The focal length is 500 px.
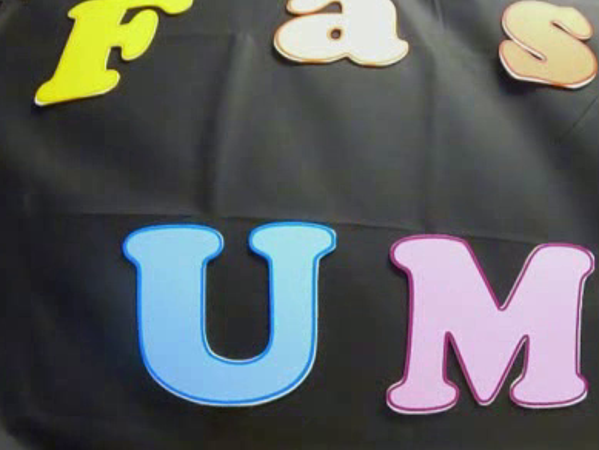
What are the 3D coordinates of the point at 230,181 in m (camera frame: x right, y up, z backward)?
(-0.112, 0.083, -0.794)

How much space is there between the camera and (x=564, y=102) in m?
0.778

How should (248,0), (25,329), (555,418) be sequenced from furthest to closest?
(248,0)
(25,329)
(555,418)

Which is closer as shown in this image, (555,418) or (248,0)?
(555,418)

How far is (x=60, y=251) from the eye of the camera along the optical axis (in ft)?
2.589

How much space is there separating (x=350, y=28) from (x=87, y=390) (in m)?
0.845

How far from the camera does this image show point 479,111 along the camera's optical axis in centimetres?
79.3

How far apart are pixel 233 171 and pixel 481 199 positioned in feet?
1.300

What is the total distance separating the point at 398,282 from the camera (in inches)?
29.32

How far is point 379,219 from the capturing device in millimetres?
768

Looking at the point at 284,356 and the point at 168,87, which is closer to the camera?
the point at 284,356

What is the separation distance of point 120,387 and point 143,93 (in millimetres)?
572

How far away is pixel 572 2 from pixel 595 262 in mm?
638

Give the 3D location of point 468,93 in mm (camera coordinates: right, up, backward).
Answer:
(275, 271, -802)

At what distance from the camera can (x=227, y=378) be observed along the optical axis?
72.7 cm

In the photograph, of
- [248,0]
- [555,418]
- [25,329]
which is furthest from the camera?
[248,0]

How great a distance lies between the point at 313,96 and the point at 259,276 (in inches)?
13.89

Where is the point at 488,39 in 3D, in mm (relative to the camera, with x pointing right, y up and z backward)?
(321, 413, -822)

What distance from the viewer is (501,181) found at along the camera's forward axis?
765 mm

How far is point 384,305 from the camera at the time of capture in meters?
0.739

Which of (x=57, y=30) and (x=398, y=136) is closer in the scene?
(x=398, y=136)

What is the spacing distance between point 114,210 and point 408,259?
1.597 ft

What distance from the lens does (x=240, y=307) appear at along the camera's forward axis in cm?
75.1
